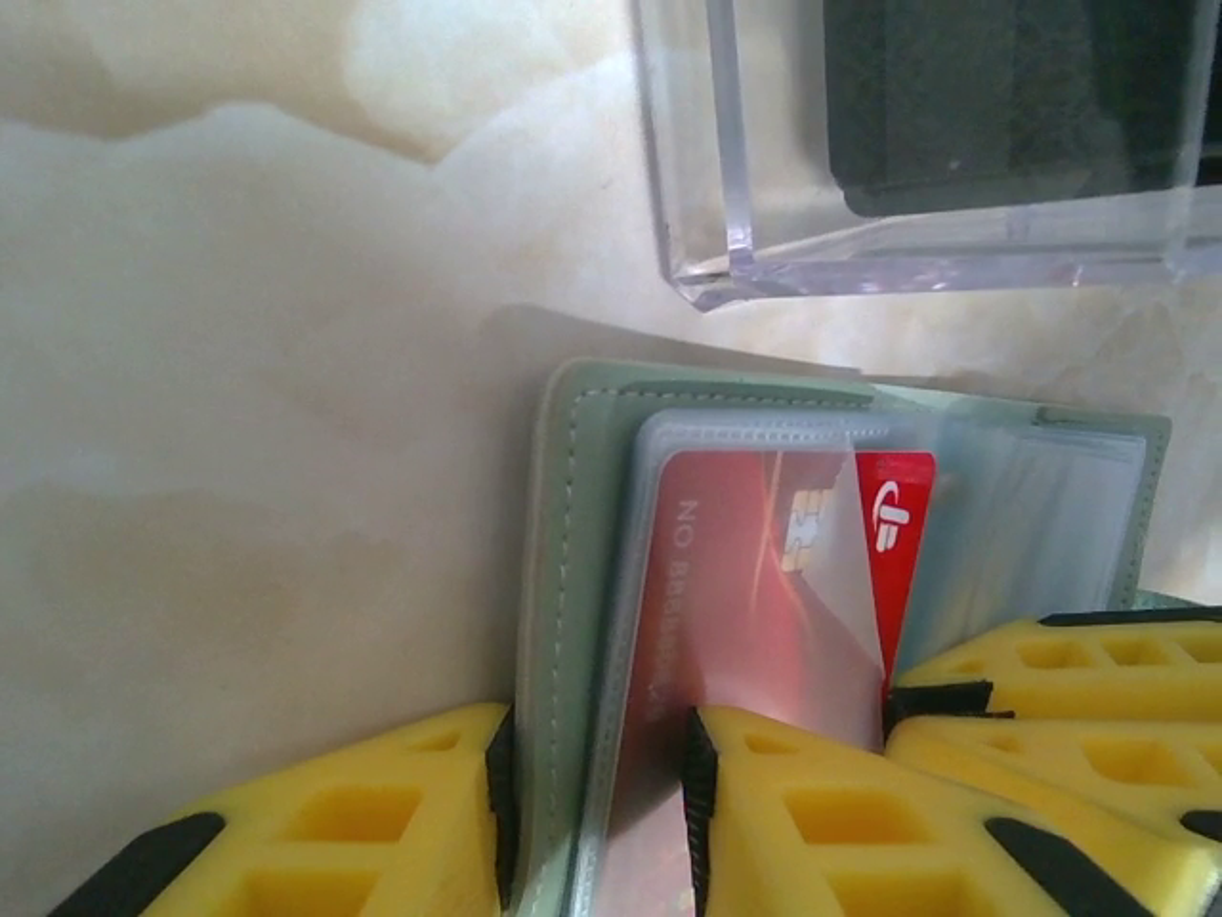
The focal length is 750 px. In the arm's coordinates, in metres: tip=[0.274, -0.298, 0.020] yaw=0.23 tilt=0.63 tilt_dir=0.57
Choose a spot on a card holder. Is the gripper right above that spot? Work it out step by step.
Card holder: at (569, 537)
Going straight down, the gripper lands at: (604, 739)
Gap right in the picture ≈ -0.005 m
Gap up in the picture ≈ 0.028 m
Picture right, in the arm's axes = (cos(yaw), sin(yaw)) = (cos(0.23), sin(0.23)) = (0.974, 0.228)
Picture up, in the arm's axes = (-sin(yaw), cos(yaw)) = (-0.228, 0.974)
Move = gap right * picture right + gap up * picture up = -0.005 * (0.974, 0.228) + 0.028 * (-0.228, 0.974) = (-0.011, 0.026) m
New position = tip + move = (0.274, -0.298) + (-0.011, 0.026) = (0.263, -0.272) m
Distance to move = sqrt((-0.011)^2 + 0.026^2) = 0.028 m
Lined up (within 0.02 m)? 0.028 >= 0.02, so no
